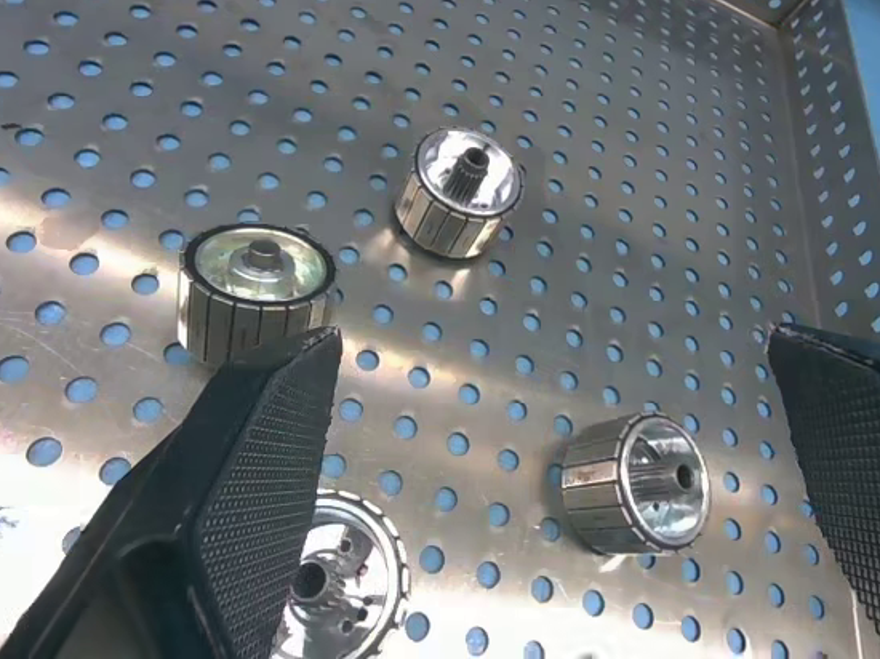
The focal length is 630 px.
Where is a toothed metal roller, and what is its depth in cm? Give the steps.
Pixel: (634, 471)
Edges: (562, 483), (708, 483)
Size in pixels = 708 - 562 = 146 px
Real size: about 4.6 cm
Distance = focal length * real size / size in pixels = 630 * 4.6 / 146 = 19.8 cm
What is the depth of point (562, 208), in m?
0.29
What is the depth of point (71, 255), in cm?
19.6
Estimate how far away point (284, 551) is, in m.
0.08
